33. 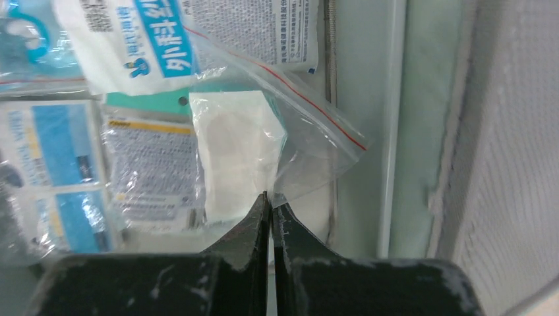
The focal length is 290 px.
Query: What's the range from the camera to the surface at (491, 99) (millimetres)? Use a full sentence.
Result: The picture puts the surface at (491, 99) at a depth of 88 mm.
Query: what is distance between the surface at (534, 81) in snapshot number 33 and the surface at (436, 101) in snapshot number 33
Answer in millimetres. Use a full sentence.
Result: distance from the surface at (534, 81) in snapshot number 33 to the surface at (436, 101) in snapshot number 33 is roughly 37 mm
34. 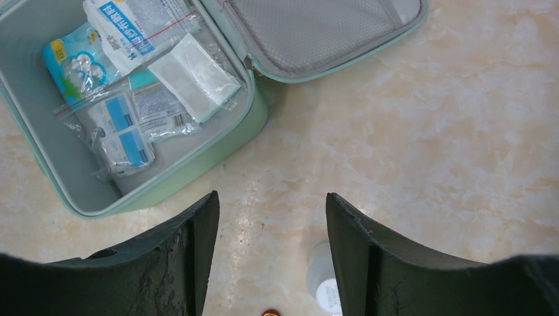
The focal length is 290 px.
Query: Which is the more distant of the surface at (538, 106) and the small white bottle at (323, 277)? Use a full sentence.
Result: Of the surface at (538, 106) and the small white bottle at (323, 277), the more distant from the viewpoint is the surface at (538, 106).
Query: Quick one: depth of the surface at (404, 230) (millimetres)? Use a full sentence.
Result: The surface at (404, 230) has a depth from the camera of 318 mm.
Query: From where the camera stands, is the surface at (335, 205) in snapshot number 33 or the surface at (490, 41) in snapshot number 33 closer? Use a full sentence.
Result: Of the surface at (335, 205) in snapshot number 33 and the surface at (490, 41) in snapshot number 33, the camera is closer to the surface at (490, 41) in snapshot number 33.
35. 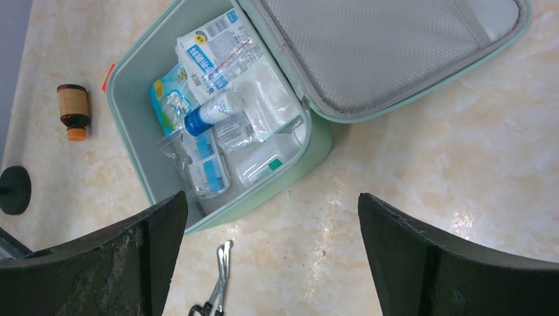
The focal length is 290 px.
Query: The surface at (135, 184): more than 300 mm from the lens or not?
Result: yep
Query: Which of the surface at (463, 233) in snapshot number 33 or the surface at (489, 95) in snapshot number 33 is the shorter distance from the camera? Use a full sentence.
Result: Depth-wise, of the surface at (463, 233) in snapshot number 33 and the surface at (489, 95) in snapshot number 33, the nearer is the surface at (489, 95) in snapshot number 33.
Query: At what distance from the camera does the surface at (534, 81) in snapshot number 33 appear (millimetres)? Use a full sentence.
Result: Seen from the camera, the surface at (534, 81) in snapshot number 33 lies at a depth of 95 mm.
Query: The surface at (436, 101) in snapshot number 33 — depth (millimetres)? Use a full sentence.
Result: The depth of the surface at (436, 101) in snapshot number 33 is 90 mm.
